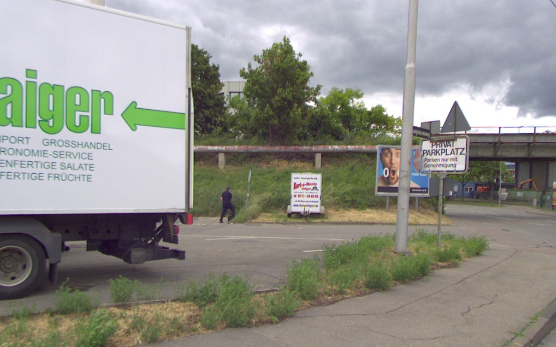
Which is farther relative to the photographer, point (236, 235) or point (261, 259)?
point (236, 235)

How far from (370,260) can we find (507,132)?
107 feet

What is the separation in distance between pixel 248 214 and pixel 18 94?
16.7 metres

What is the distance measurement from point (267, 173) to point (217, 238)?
18.3 metres

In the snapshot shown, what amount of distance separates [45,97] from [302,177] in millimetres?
18248

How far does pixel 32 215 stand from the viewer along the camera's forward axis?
584 cm

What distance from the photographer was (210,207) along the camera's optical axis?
26955 millimetres

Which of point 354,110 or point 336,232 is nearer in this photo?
point 336,232

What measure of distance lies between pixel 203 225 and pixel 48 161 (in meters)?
14.1

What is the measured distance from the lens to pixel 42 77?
18.0 feet

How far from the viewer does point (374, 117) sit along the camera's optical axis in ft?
155

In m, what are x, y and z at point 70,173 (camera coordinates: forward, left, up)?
(5.62, 2.60, 0.01)

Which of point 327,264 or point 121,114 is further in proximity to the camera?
point 327,264

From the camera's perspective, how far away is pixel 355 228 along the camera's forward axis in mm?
18415

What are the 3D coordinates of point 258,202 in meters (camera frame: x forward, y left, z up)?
(26.81, 1.16, -1.64)

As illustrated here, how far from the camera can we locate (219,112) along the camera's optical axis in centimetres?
4528

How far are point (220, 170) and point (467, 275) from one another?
2519cm

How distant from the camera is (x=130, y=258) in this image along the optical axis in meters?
6.50

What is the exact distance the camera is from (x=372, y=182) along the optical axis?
29085 mm

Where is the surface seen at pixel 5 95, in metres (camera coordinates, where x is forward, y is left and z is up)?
(5.19, 3.15, 0.87)

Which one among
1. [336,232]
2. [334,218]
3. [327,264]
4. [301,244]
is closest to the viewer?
[327,264]

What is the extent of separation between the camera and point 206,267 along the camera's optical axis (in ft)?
25.7

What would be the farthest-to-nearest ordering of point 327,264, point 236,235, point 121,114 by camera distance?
point 236,235 → point 327,264 → point 121,114
